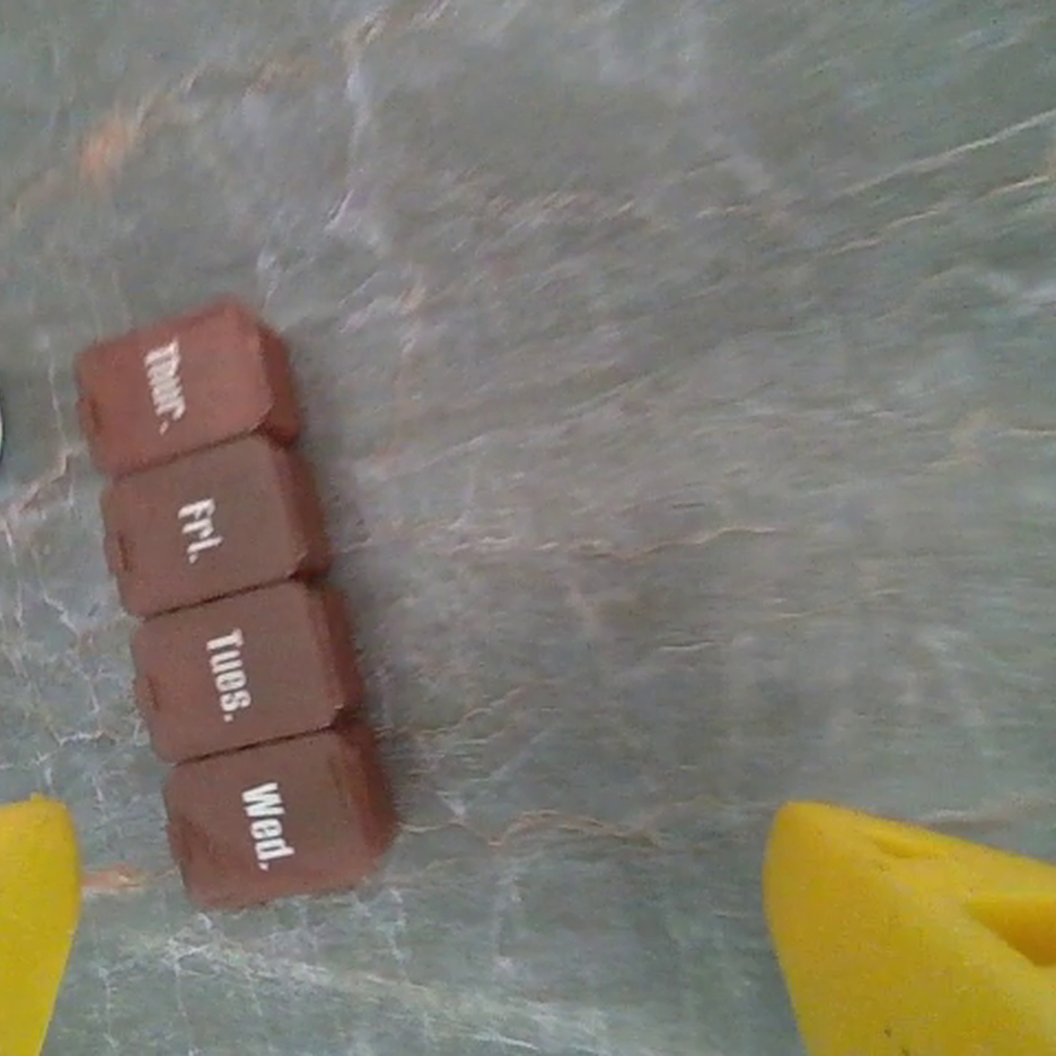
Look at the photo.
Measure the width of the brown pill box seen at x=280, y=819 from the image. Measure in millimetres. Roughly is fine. 28 mm wide.
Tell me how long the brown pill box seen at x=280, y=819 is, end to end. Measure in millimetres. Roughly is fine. close to 43 mm
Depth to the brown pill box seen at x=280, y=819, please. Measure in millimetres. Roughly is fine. Approximately 161 mm.
